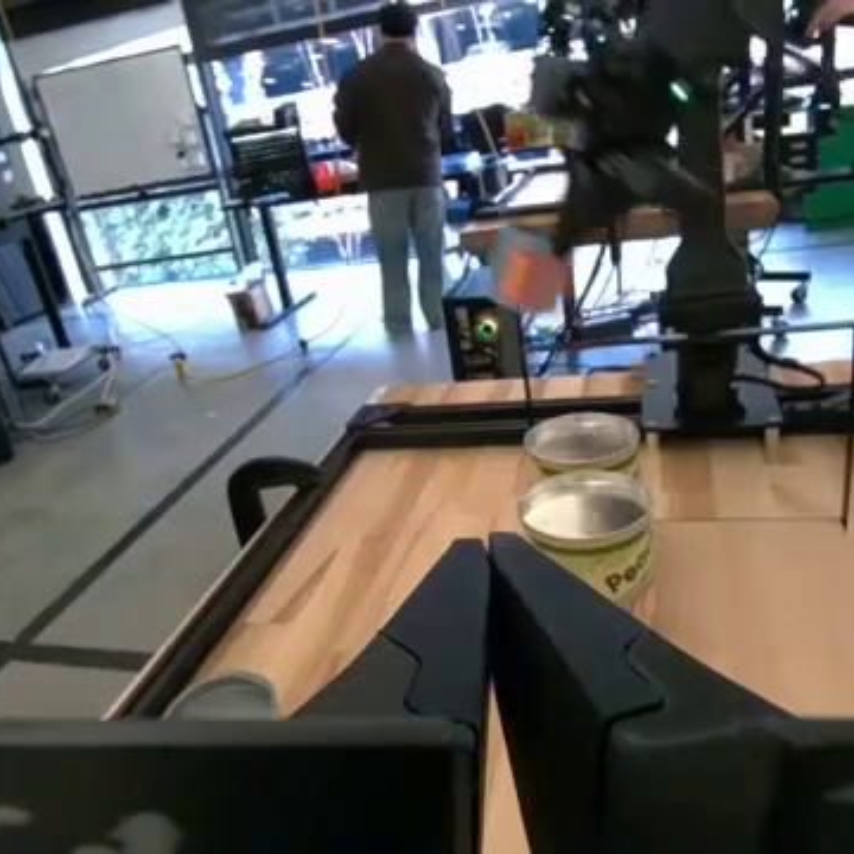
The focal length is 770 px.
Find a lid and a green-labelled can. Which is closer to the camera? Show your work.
Lid: pixel (584, 508), depth ~ 38.9 cm
Green-labelled can: pixel (584, 440), depth ~ 45.7 cm
Compare the depths: 38.9 < 45.7
Closer to the camera: lid
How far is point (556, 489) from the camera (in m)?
0.408
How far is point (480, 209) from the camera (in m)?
2.119
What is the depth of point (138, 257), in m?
4.893
